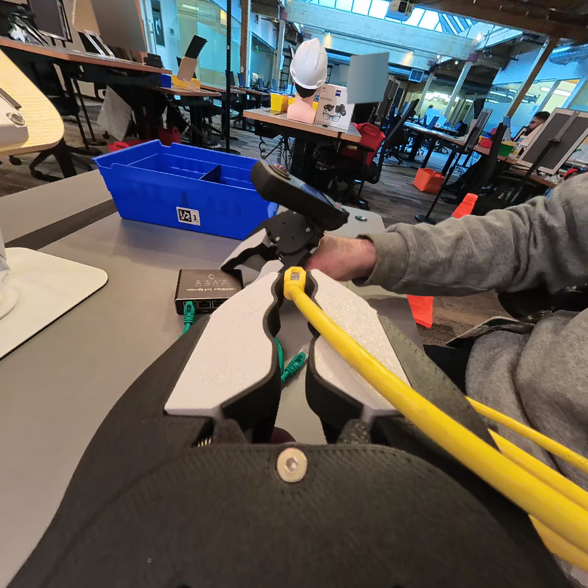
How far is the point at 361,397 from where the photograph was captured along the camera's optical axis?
0.215ft

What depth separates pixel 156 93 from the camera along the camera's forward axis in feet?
8.678

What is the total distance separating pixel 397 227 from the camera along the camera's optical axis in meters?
0.341

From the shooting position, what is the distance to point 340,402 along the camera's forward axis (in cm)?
6.6

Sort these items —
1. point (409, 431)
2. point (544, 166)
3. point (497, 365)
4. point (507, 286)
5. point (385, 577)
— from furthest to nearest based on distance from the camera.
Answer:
point (544, 166), point (507, 286), point (497, 365), point (409, 431), point (385, 577)

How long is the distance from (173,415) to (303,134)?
1.843 m

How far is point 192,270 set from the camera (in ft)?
1.117

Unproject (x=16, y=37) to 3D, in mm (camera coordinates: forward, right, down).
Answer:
(1534, -1724, -1595)

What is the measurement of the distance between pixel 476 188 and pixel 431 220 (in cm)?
69.4

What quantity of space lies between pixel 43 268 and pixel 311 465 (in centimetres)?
44.3

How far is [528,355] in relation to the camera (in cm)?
25.3

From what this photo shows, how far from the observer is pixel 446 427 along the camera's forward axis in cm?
5.3

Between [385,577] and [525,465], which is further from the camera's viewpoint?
[525,465]

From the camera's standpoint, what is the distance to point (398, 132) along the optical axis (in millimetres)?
2212

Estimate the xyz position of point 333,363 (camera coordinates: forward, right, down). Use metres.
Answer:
(0.075, 0.012, 0.021)

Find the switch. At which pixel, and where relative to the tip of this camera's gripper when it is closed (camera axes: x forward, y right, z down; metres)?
[208, 290], offset (0.173, -0.109, 0.006)

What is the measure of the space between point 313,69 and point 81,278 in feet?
5.461

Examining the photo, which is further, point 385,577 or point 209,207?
point 209,207
